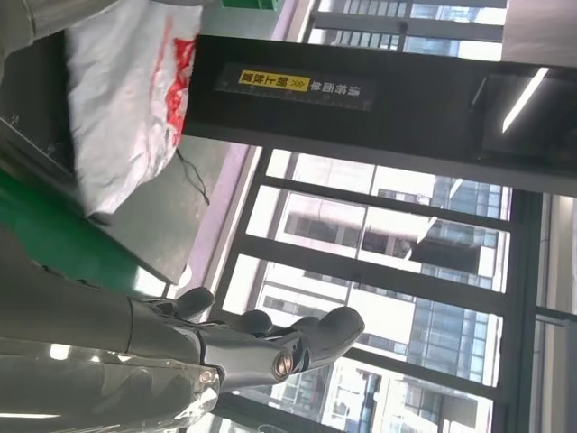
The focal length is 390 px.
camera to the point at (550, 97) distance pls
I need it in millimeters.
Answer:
About 444 mm.
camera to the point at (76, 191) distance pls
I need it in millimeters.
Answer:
About 419 mm.
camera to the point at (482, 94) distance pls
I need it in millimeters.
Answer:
About 457 mm.
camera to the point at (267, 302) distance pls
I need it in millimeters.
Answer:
About 2996 mm.
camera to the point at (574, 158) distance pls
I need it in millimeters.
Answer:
About 415 mm.
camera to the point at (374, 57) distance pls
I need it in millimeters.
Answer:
About 497 mm.
